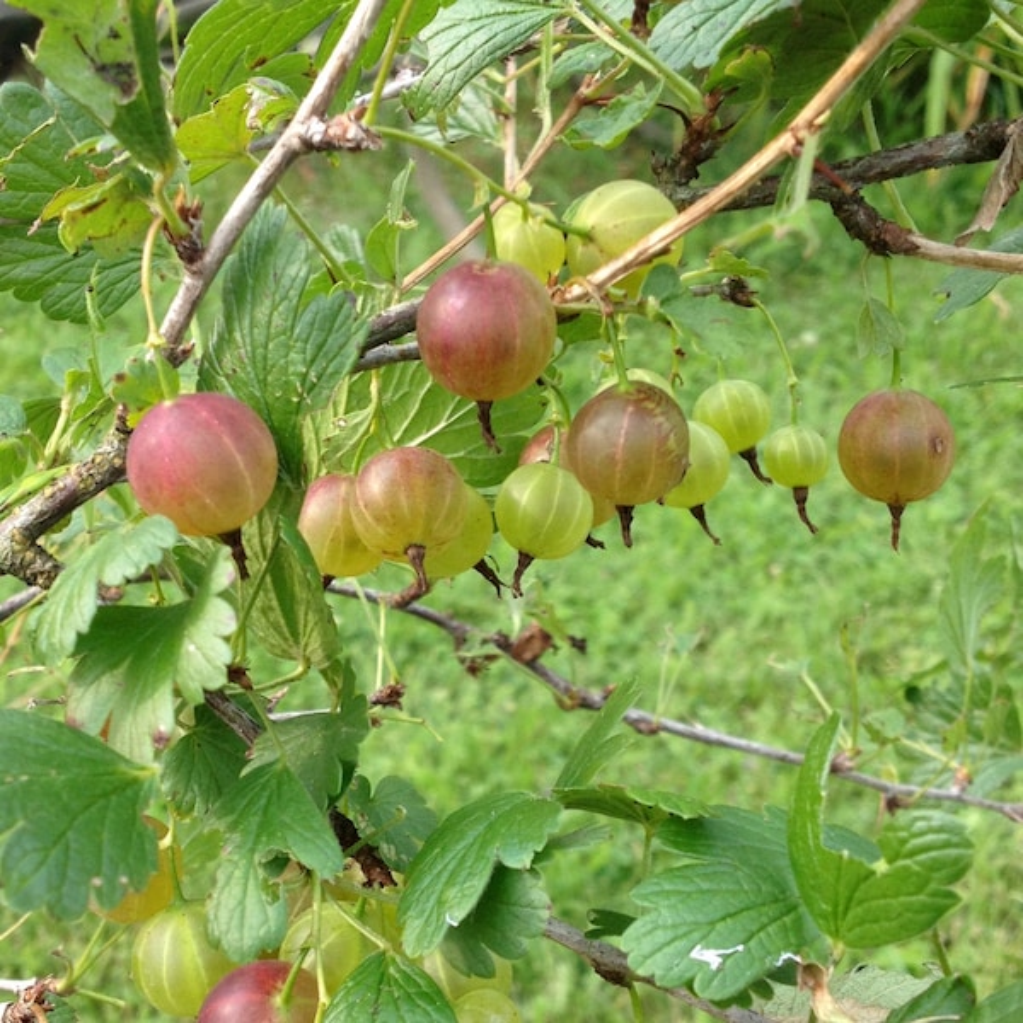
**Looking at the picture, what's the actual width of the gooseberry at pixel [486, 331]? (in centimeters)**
1.6 centimeters

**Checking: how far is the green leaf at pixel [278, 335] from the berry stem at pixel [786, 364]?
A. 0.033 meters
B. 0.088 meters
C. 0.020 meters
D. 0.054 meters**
B

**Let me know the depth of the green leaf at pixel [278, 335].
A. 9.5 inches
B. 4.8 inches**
A

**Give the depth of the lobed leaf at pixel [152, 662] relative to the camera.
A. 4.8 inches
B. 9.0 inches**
B

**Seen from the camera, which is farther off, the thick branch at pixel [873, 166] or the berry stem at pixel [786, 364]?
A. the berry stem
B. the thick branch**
A

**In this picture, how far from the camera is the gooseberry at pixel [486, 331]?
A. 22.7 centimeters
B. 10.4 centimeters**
A

